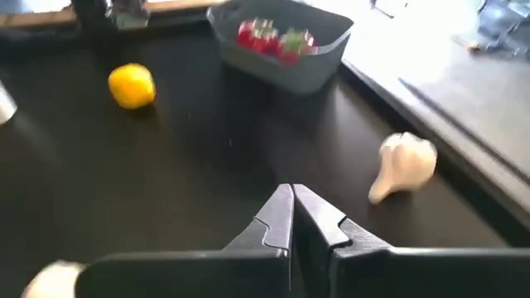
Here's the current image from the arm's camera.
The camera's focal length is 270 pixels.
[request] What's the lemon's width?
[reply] 0.056 metres
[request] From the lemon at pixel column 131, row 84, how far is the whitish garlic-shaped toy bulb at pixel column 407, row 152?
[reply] 0.335 metres
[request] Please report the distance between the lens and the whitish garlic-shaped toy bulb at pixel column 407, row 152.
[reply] 0.269 metres
